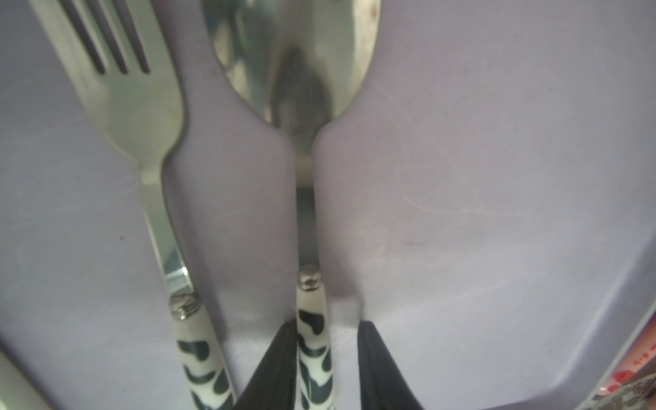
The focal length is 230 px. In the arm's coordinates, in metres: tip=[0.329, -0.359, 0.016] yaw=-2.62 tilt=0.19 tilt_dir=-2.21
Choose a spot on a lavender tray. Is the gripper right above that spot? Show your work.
Lavender tray: pixel (496, 177)
Where the gripper would land: (327, 333)
Error right in the picture ≈ 0.056 m
Error up in the picture ≈ 0.062 m
Picture right, in the arm's axes = (cos(yaw), sin(yaw)) = (cos(-2.62), sin(-2.62)) = (-0.867, -0.498)
Picture up, in the arm's axes = (-sin(yaw), cos(yaw)) = (0.498, -0.867)
Move = error right × picture right + error up × picture up = 0.056 × (-0.867, -0.498) + 0.062 × (0.498, -0.867) = (-0.018, -0.082) m
New position = tip + move = (0.329, -0.359) + (-0.018, -0.082) = (0.311, -0.441) m
Length of the move = √((-0.018)² + (-0.082)²) = 0.084 m
Lined up (within 0.02 m)? 0.084 ≥ 0.02, so no
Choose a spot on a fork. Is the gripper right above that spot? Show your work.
Fork: pixel (135, 106)
Where the gripper would land: (327, 333)
Error right in the picture ≈ -0.046 m
Error up in the picture ≈ 0.083 m
Picture right, in the arm's axes = (cos(yaw), sin(yaw)) = (cos(-2.62), sin(-2.62)) = (-0.867, -0.498)
Picture up, in the arm's axes = (-sin(yaw), cos(yaw)) = (0.498, -0.867)
Move = error right × picture right + error up × picture up = -0.046 × (-0.867, -0.498) + 0.083 × (0.498, -0.867) = (0.081, -0.049) m
New position = tip + move = (0.329, -0.359) + (0.081, -0.049) = (0.410, -0.408) m
Length of the move = √(0.081² + (-0.049)²) = 0.095 m
Lined up (within 0.02 m)? 0.095 ≥ 0.02, so no
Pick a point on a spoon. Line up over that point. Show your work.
Spoon: pixel (301, 70)
Where the gripper would land: (327, 333)
Error right in the picture ≈ -0.007 m
Error up in the picture ≈ 0.090 m
Picture right, in the arm's axes = (cos(yaw), sin(yaw)) = (cos(-2.62), sin(-2.62)) = (-0.867, -0.498)
Picture up, in the arm's axes = (-sin(yaw), cos(yaw)) = (0.498, -0.867)
Move = error right × picture right + error up × picture up = -0.007 × (-0.867, -0.498) + 0.090 × (0.498, -0.867) = (0.051, -0.075) m
New position = tip + move = (0.329, -0.359) + (0.051, -0.075) = (0.380, -0.434) m
Length of the move = √(0.051² + (-0.075)²) = 0.091 m
Lined up already (within 0.02 m)? 0.091 ≥ 0.02, so no
